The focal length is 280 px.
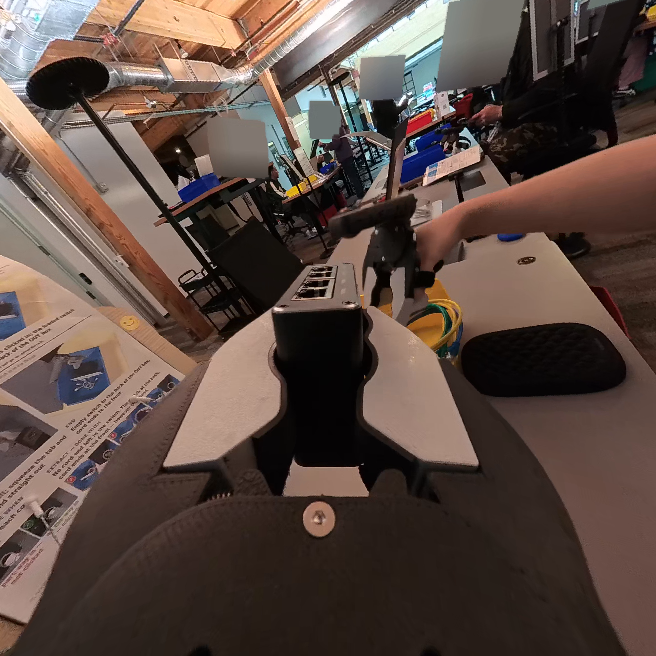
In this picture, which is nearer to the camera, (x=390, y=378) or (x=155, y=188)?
(x=390, y=378)

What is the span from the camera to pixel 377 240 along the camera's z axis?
0.389m

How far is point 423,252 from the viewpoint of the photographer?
363mm

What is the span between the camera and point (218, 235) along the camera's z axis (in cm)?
323.4

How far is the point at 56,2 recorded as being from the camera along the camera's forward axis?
6.075 feet

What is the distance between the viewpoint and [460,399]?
0.257 feet

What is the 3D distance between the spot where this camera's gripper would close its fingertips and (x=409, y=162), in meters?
1.917

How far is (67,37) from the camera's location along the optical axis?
7.110 feet

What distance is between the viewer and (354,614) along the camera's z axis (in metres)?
0.040

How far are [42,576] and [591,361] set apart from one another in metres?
0.668

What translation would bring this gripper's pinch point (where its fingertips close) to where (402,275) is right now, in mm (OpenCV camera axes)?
(97, -59, 214)

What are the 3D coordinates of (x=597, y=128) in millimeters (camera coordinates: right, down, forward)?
(1433, -1060, 1465)

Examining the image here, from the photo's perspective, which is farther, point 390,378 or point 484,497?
point 390,378

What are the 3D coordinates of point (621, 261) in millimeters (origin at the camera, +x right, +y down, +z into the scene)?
(1531, -349, 1436)

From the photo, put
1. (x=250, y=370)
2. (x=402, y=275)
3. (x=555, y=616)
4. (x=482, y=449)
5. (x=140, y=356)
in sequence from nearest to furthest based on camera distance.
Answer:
(x=555, y=616) → (x=482, y=449) → (x=250, y=370) → (x=402, y=275) → (x=140, y=356)

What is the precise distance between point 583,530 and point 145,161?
6.623 m

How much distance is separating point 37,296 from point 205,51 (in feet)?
22.962

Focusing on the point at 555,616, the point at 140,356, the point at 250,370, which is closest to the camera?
the point at 555,616

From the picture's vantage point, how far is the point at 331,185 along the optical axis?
487.3cm

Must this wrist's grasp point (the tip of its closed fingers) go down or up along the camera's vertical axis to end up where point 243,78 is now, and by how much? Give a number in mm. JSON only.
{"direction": "up", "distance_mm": 4502}

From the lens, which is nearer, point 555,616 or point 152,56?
point 555,616

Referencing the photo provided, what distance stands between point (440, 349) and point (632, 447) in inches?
8.65

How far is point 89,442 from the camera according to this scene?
1.137 ft

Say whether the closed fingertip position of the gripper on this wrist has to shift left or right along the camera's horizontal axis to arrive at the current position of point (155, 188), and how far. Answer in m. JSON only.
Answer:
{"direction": "left", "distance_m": 3.123}

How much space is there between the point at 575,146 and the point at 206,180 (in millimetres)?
2343

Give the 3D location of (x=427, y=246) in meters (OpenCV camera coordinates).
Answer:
(0.131, -0.106, 0.361)
